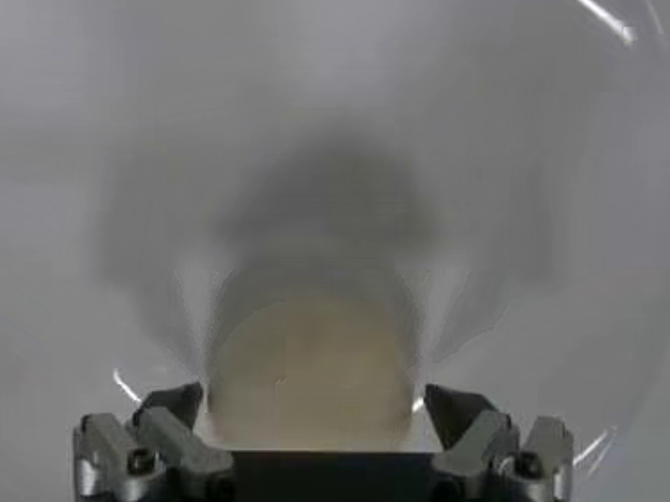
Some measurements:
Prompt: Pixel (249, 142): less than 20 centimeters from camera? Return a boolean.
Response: False

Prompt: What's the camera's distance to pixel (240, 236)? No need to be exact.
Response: Looks like 24 centimeters.

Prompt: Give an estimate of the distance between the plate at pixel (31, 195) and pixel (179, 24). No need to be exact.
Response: Around 9 centimeters, point to point.

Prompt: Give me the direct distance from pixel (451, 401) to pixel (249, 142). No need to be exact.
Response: ~13 centimeters

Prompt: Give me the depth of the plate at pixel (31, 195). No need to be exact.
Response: About 22 centimeters.

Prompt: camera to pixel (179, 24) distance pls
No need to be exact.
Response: It's 23 centimeters away.

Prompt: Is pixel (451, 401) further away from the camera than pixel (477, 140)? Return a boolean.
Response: False

